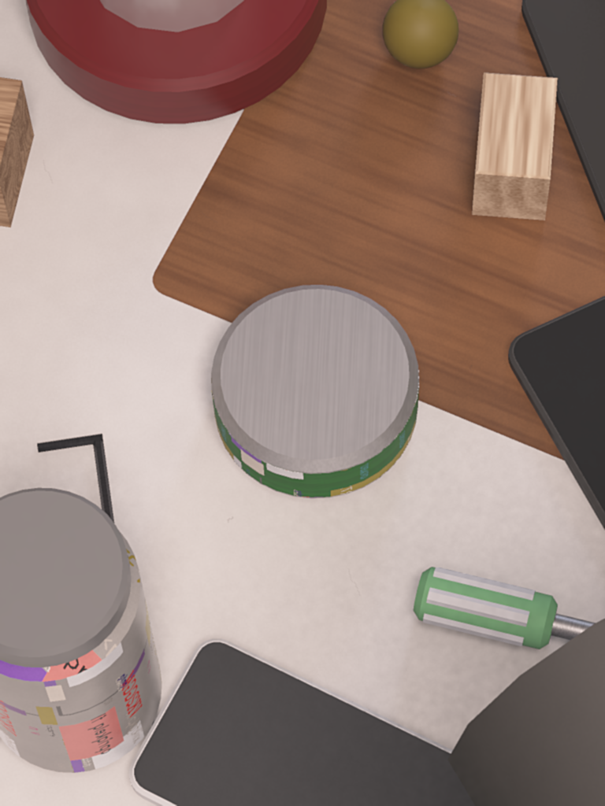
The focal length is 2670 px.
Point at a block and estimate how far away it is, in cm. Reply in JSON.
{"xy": [514, 146], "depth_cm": 112.7}
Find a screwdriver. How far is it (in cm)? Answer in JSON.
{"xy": [491, 609], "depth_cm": 105.7}
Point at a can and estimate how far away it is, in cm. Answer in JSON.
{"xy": [315, 391], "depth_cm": 108.5}
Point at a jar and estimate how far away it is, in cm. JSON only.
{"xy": [72, 634], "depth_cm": 93.5}
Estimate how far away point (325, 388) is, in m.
1.085
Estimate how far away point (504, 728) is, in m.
0.699
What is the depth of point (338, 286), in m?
1.144
